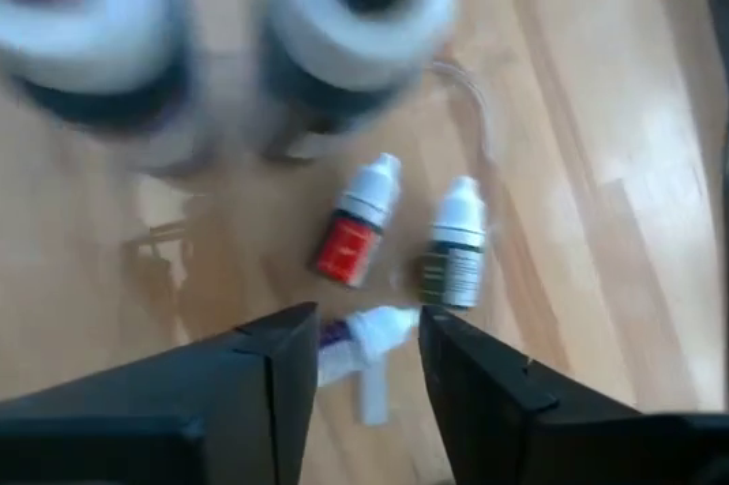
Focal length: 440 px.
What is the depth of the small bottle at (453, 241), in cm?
15.8
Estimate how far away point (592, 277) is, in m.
0.192
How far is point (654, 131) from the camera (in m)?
0.197
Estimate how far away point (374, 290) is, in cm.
17.2
